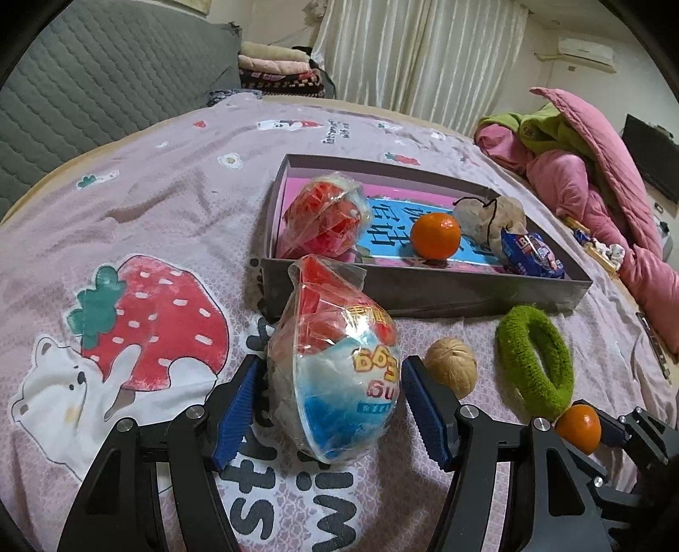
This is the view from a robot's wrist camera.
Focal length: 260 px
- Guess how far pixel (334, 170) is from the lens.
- 29.8 cm
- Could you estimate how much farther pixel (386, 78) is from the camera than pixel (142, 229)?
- 175.5 cm
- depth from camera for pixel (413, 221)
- 24.2 cm
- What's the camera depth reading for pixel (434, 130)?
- 77.9 cm
